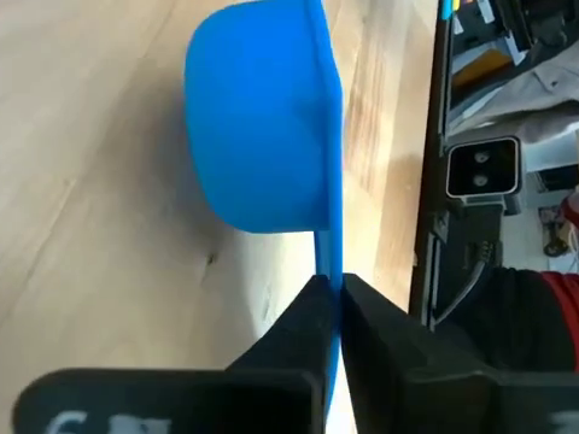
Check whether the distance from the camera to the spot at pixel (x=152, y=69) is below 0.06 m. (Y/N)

N

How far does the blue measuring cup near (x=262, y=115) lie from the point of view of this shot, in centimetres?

Around 9.0 cm

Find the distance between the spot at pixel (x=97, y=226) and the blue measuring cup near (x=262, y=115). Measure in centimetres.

Around 5.8 cm

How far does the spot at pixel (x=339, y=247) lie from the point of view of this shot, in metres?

Around 0.094 m

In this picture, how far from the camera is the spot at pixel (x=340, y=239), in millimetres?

Around 94 mm

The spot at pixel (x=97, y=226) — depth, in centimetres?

Around 11.1 cm

